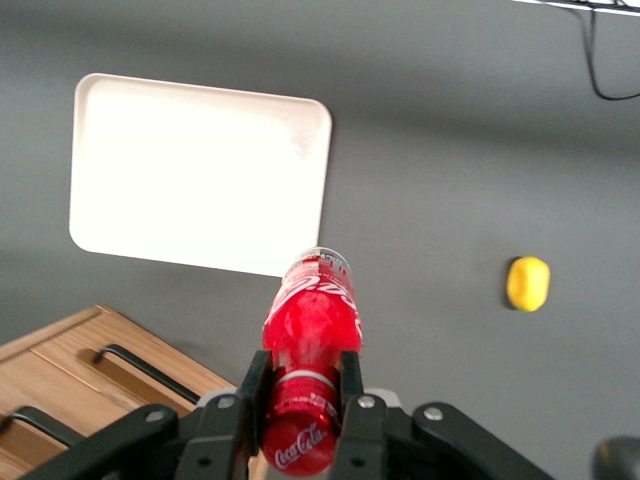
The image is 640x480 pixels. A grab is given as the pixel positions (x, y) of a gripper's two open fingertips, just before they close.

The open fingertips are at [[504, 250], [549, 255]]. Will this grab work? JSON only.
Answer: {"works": false, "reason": "slips"}

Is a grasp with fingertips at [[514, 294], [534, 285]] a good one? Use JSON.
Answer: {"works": false, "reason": "too_narrow"}

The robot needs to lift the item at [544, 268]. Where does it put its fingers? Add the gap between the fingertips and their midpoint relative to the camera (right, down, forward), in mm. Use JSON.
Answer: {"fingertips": [[510, 308], [540, 257]], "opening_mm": 89, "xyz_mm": [305, 64, 582]}

